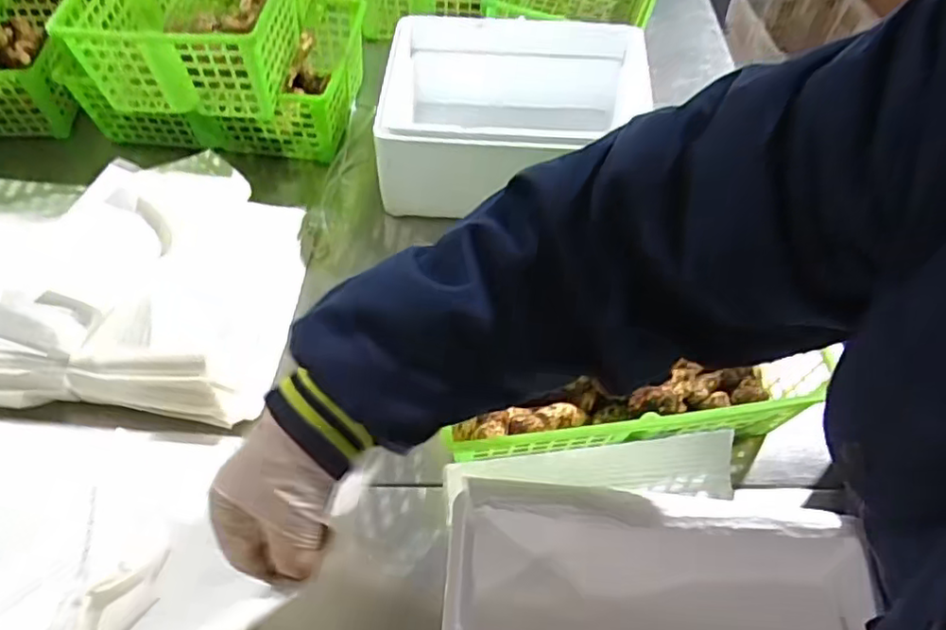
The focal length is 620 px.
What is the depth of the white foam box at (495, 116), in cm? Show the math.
Edge pixels: (375, 109), (651, 109)
Real span ≈ 32.4 cm
Apparent span = 651 - 375 = 276 px
Depth = focal length · real span / apparent span = 620 · 32.4 / 276 = 72.8 cm
